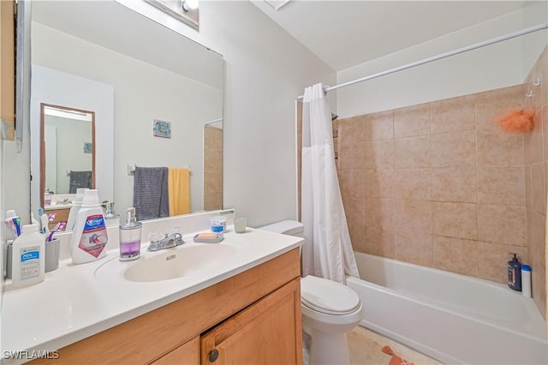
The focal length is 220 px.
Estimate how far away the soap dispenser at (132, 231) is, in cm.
81.7
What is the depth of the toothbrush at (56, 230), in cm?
81.2
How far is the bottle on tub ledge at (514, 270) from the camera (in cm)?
151.7
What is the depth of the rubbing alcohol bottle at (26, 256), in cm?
61.5
